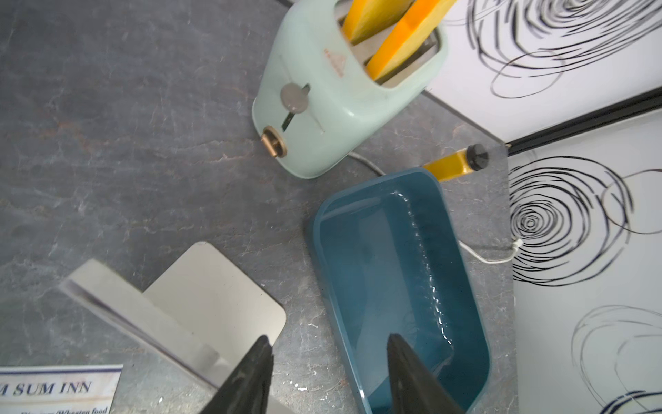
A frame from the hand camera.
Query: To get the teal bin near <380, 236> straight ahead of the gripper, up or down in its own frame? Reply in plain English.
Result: In the gripper frame, pointing straight at the teal bin near <380, 236> requires the gripper to move down.
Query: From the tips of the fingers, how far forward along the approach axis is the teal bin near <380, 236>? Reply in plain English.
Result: Along the gripper's pointing direction, the teal bin near <380, 236> lies ahead of the fingertips by 270 millimetres.
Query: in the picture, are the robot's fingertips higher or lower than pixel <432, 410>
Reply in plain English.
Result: The robot's fingertips are higher in the picture.
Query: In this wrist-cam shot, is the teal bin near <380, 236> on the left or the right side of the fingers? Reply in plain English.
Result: The side of the gripper that the teal bin near <380, 236> is on is the right.
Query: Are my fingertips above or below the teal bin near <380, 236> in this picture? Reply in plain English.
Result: In the picture, the fingertips are below the teal bin near <380, 236>.
